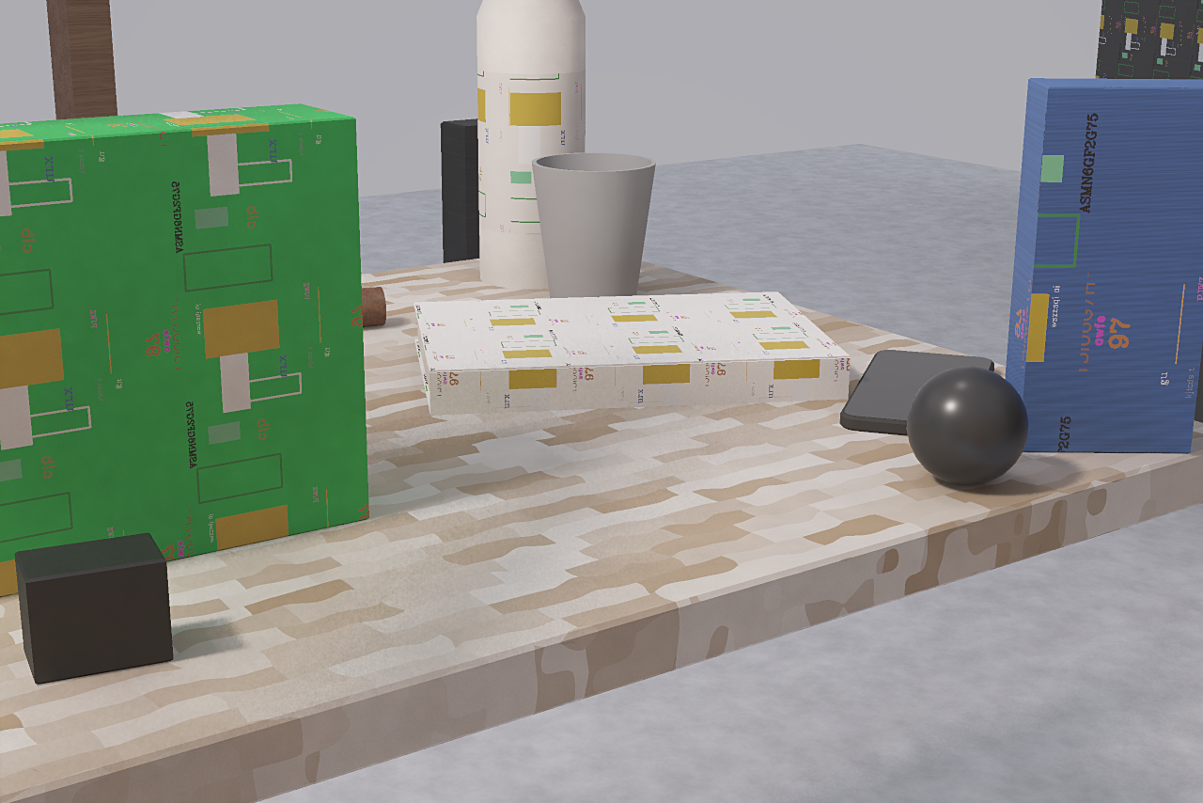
(1) how much further back is pixel (1198, 57) compared to the ball at (967, 426)
In inches, please.
Solution: 181.3 inches behind.
(2) Is distance camera to the book at (623, 353) smaller than 50 inches?
Solution: Yes.
(3) Say how far the book at (623, 353) is from the block at (94, 606). In inches, please.
Solution: My estimate is 16.0 inches.
